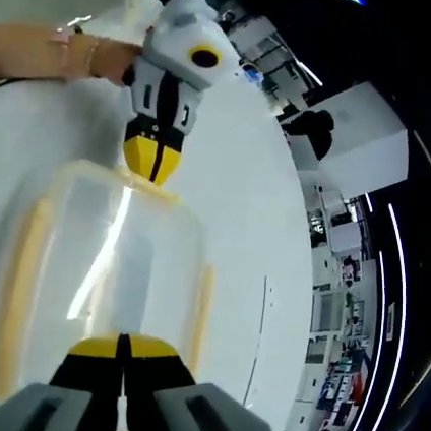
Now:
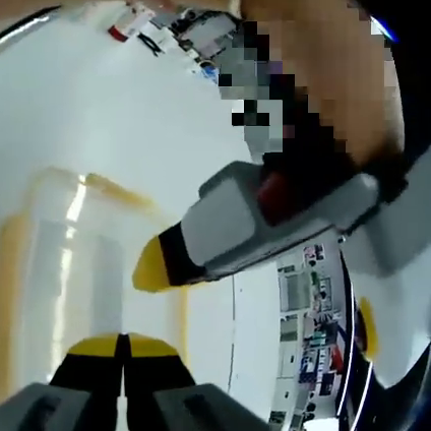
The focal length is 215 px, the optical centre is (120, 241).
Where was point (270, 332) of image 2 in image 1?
[296, 351]
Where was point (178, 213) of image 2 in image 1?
[213, 222]
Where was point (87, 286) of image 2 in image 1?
[109, 281]
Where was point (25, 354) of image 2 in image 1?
[36, 340]
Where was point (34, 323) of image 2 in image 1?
[48, 312]
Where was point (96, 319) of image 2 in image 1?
[113, 318]
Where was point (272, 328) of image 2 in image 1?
[299, 347]
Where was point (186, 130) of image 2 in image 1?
[227, 132]
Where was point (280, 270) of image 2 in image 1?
[315, 288]
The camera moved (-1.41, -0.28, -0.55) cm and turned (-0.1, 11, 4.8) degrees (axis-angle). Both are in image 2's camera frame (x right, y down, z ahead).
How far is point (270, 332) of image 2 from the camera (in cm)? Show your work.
Same point in image 1: (296, 351)
Lens distortion: too large to triangulate
Depth by eye: about 57.9 cm
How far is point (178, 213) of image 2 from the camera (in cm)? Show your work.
Same point in image 1: (213, 222)
Lens distortion: too large to triangulate
Depth by eye: about 32.9 cm
